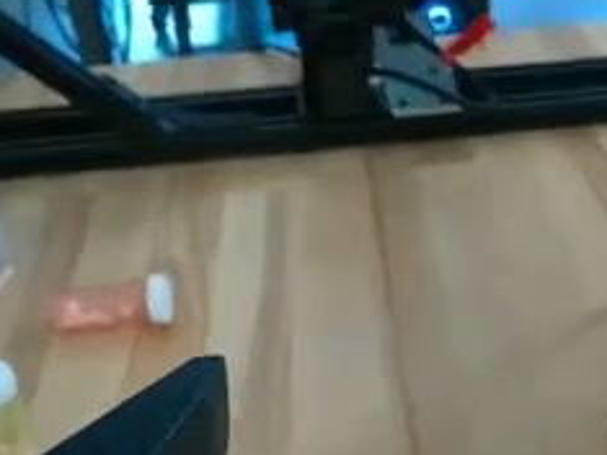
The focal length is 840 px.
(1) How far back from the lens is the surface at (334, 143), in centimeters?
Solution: 60.3cm
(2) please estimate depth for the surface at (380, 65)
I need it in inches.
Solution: 23.8in
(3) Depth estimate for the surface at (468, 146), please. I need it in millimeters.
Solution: 593mm
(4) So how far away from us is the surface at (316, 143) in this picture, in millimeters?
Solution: 602mm
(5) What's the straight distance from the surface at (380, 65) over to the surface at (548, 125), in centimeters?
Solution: 12.8cm
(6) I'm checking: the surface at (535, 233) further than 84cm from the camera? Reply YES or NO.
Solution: NO
